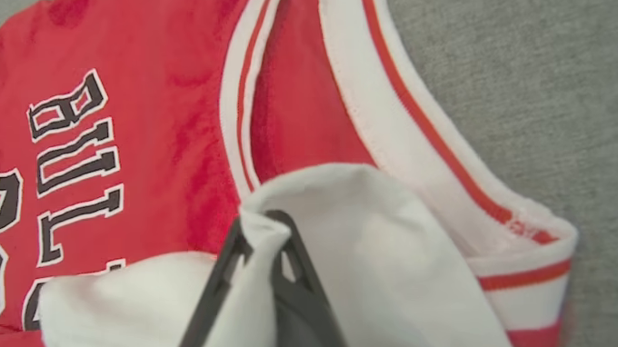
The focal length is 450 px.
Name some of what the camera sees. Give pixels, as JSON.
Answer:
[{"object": "white sleeve", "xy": [382, 245]}]

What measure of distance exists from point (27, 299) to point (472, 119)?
0.196 m

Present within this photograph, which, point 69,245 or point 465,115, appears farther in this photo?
point 69,245

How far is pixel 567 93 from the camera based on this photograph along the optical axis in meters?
0.127

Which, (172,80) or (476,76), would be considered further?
(172,80)

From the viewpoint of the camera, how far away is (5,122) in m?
0.243

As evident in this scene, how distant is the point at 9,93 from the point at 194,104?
15.7cm

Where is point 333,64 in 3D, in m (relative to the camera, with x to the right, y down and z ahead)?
(0.008, -0.038, 0.160)

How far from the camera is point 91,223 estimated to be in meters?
0.185

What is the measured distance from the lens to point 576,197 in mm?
119

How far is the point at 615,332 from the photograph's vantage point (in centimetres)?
10.8

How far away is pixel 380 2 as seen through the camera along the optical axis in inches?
6.26

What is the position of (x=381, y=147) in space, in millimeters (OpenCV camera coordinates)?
(21, -8, 143)

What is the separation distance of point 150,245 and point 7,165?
0.129 m

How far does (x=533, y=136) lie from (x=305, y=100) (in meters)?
0.070

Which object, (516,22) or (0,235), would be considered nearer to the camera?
(516,22)

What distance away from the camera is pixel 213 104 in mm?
172

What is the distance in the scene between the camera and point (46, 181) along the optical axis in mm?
208
